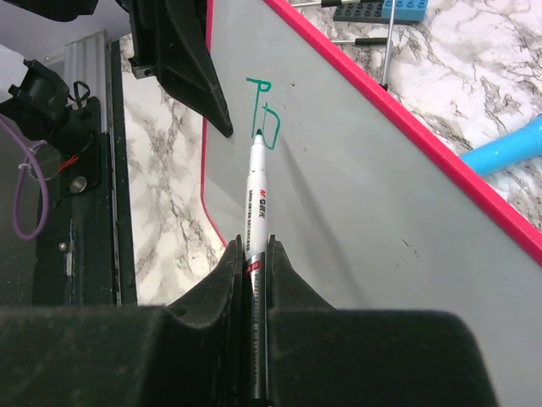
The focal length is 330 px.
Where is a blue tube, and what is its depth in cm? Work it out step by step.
Pixel: (522, 144)
Edge pixels: (502, 137), (515, 163)
Size in the image = √((515 − 502)² + (163 − 137)²) = 29 px
Physical size ≈ 3.3 cm
Distance from the camera = focal length × physical size / size in the image = 330 × 3.3 / 29 = 37.6 cm
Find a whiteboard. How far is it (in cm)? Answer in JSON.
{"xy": [378, 222], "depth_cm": 16.6}
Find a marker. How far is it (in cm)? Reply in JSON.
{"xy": [255, 277], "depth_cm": 10.1}
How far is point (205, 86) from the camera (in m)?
0.255
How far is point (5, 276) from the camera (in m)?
0.495
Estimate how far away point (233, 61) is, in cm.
22.4
